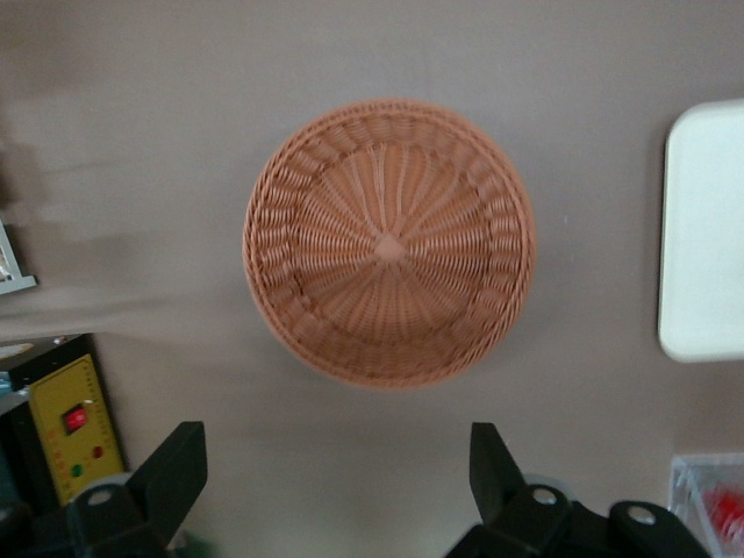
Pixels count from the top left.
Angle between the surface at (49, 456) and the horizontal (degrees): 84
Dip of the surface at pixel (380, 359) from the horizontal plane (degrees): 58
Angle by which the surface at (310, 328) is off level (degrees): 59
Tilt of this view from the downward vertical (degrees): 13
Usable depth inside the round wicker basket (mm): 47
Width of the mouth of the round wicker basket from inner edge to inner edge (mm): 274
